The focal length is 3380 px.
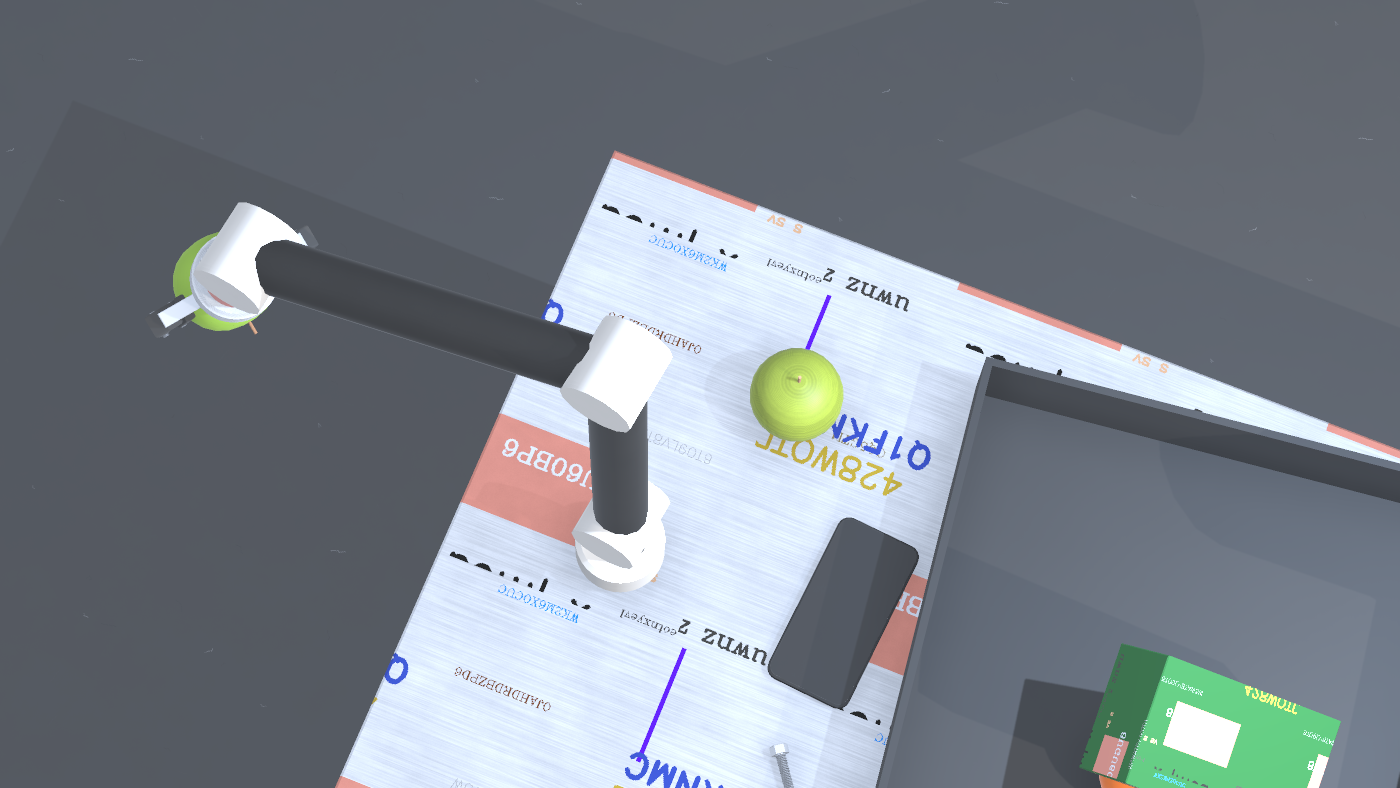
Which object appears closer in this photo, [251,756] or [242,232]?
[242,232]

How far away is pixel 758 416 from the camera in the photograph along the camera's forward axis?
260.8 centimetres

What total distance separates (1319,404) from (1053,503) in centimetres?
81.5

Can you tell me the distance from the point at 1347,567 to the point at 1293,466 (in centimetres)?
8.9

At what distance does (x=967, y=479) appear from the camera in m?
2.635

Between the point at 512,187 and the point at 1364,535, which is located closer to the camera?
the point at 1364,535

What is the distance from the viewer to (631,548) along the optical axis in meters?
2.501

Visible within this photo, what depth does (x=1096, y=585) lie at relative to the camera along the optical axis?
2611 millimetres

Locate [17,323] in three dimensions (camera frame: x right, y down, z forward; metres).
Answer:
(-0.678, -0.070, 3.352)

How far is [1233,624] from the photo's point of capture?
2.605 meters

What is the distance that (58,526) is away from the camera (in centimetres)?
328.9

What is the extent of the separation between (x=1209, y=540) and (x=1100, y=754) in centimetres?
25.2

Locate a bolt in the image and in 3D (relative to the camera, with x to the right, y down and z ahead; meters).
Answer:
(782, 763), at (0.062, 0.280, 2.555)

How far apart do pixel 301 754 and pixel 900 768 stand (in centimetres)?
85.4

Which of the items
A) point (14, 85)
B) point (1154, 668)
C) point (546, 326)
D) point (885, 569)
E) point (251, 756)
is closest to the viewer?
point (546, 326)

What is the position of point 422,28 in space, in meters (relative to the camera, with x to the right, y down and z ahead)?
(-0.285, -0.375, 3.464)

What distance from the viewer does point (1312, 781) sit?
2.478 meters

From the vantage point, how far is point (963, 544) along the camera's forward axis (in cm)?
261.8
